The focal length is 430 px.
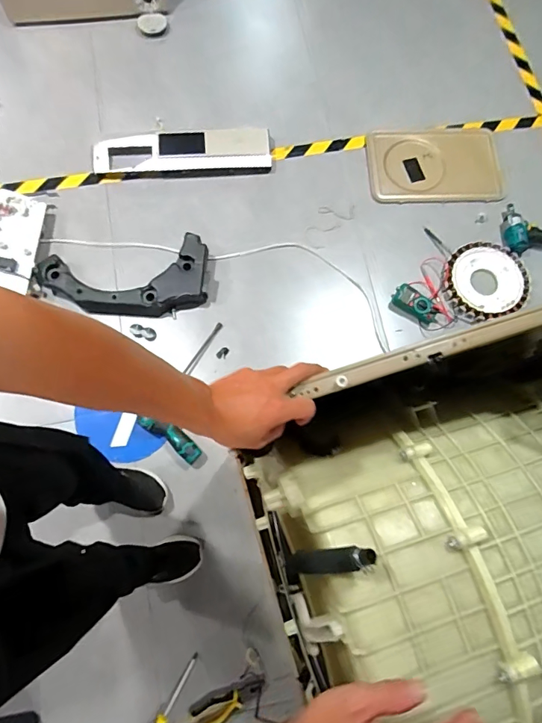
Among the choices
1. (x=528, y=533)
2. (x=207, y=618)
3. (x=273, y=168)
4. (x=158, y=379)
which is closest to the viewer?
(x=158, y=379)

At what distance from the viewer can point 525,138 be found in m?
1.455

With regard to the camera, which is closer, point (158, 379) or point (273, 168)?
point (158, 379)

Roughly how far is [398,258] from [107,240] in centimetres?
91.8

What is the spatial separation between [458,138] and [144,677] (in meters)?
1.842

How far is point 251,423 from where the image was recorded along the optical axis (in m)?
0.426

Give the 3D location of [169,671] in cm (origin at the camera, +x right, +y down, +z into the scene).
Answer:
(-25.3, 76.9, 106.9)

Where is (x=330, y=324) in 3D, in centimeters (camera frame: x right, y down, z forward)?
(18.0, -11.2, 131.1)

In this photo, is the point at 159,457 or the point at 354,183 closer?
the point at 159,457

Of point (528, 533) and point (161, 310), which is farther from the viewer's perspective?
point (161, 310)

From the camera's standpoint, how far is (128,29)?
5.104ft

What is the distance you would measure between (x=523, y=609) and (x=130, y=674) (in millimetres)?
1008

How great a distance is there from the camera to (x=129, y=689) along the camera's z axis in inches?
41.73

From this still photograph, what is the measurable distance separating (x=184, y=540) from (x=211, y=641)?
253mm

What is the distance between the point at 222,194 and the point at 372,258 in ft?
1.744

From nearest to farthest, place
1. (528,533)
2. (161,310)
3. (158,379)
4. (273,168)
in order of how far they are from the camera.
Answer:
(158,379) < (528,533) < (161,310) < (273,168)

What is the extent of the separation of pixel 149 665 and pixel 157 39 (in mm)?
1973

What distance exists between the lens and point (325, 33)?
1488 millimetres

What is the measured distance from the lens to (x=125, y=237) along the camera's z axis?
4.519 feet

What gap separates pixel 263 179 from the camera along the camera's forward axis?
4.659ft

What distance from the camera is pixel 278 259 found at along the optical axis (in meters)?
1.374

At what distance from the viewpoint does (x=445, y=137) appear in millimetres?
1449

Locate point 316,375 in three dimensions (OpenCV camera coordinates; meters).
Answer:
(0.049, 0.015, 0.465)
